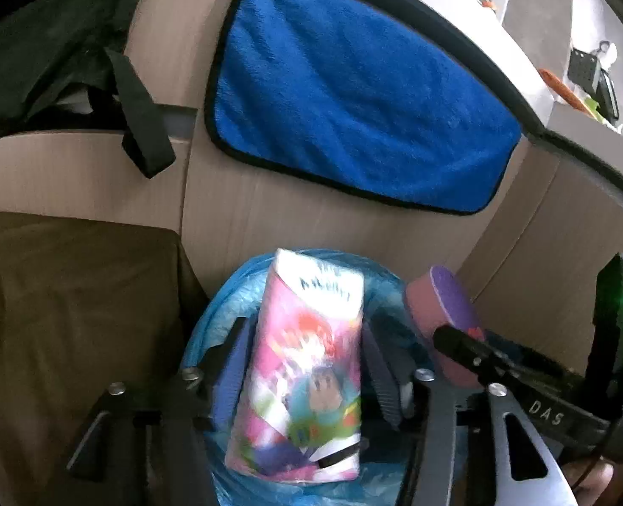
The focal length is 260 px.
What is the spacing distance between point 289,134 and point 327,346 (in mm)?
161

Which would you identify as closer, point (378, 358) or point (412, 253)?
point (378, 358)

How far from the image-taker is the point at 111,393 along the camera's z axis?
60 mm

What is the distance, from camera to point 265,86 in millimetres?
164

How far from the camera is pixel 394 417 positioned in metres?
0.07

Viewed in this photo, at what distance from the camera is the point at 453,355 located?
0.14m

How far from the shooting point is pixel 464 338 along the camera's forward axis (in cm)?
13.6

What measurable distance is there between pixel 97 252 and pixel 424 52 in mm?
341

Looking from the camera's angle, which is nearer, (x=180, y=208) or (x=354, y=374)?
(x=354, y=374)

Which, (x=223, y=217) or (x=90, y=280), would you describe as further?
(x=223, y=217)

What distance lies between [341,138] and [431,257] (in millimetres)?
233

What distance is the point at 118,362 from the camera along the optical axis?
120 mm

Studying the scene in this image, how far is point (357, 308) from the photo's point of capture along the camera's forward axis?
0.402 feet

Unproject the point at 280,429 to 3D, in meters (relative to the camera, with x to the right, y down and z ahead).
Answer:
(-0.011, 0.067, 0.082)

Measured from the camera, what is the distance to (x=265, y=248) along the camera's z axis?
0.27m

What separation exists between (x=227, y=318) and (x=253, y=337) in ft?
0.26

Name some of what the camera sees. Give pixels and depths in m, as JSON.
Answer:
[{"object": "bin", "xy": [221, 308], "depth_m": 0.183}]

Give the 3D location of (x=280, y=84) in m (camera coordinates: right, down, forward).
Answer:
(-0.022, -0.127, 0.166)
